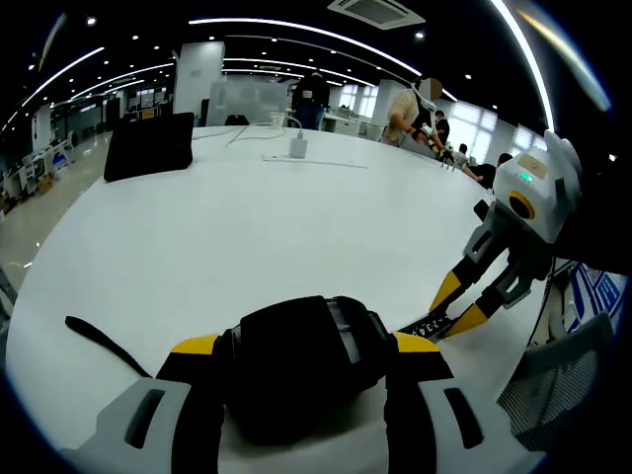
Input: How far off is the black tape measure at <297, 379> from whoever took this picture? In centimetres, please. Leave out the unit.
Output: 6.1
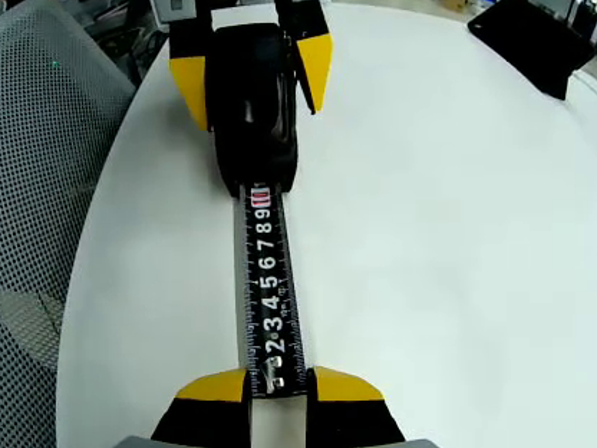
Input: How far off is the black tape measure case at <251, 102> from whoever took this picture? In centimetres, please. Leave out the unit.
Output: 14.8
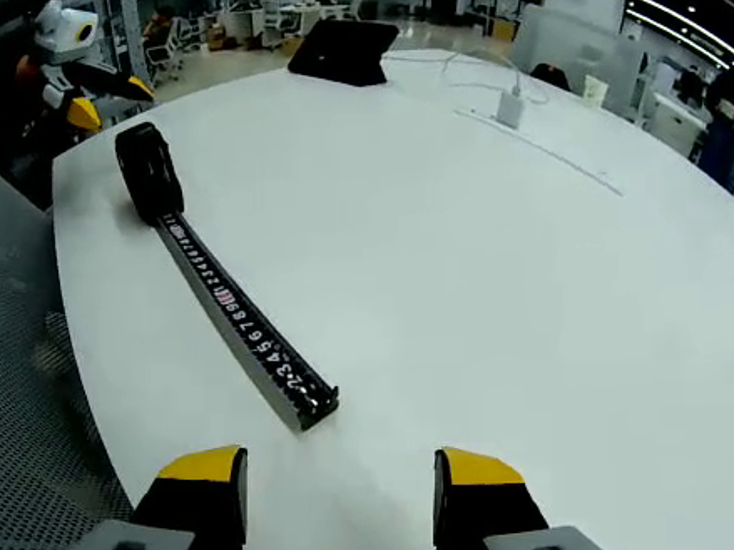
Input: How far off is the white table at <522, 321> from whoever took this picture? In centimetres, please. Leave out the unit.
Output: 23.6
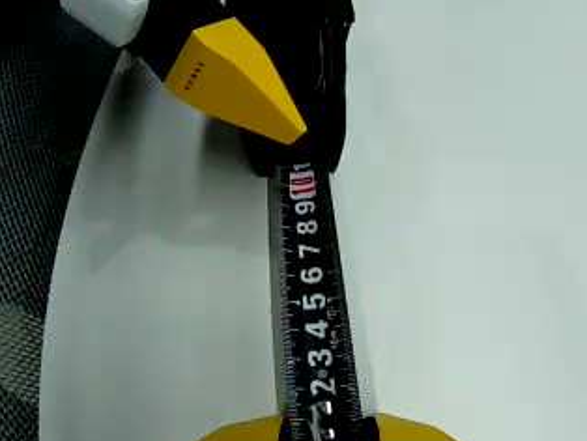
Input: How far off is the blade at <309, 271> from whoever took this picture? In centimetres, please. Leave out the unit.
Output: 13.1
